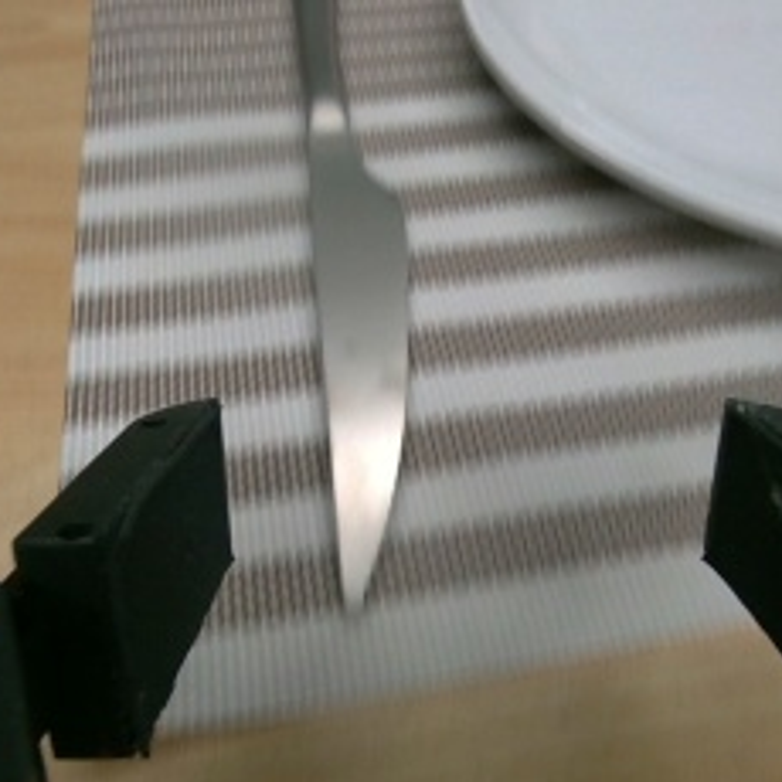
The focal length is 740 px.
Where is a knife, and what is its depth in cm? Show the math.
Position in the image: (358, 324)
Opposite edges: (315, 306), (410, 300)
Size in pixels = sqrt((410 - 315)^2 + (306 - 300)^2) = 95 px
True size: about 2.0 cm
Distance from the camera = focal length * true size / size in pixels = 740 * 2.0 / 95 = 15.6 cm
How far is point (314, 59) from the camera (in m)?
0.207
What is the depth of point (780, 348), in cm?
15.6
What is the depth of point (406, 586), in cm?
12.7
